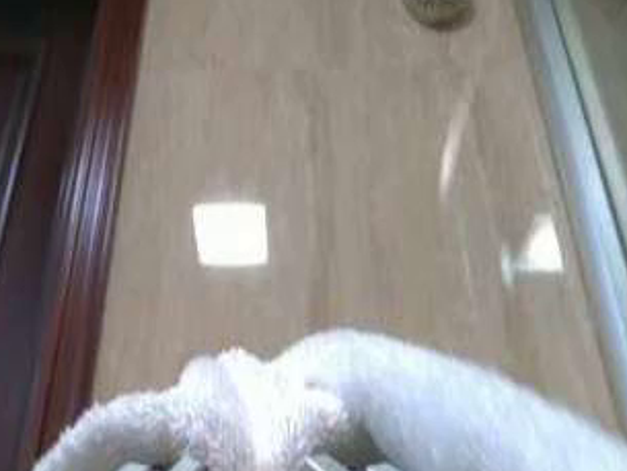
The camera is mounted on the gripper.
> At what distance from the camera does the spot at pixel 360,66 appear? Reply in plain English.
It's roughly 90.3 centimetres from the lens.
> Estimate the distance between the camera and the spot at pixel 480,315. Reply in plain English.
Somewhere near 72.3 centimetres.
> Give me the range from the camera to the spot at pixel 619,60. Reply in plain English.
It's roughly 80.2 centimetres from the lens.
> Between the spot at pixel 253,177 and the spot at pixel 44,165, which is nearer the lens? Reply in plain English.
It looks like the spot at pixel 253,177 is nearer.
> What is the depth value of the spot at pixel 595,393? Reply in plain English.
The depth is 68.5 centimetres.
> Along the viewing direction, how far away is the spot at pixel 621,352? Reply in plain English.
It's roughly 68.1 centimetres from the lens.
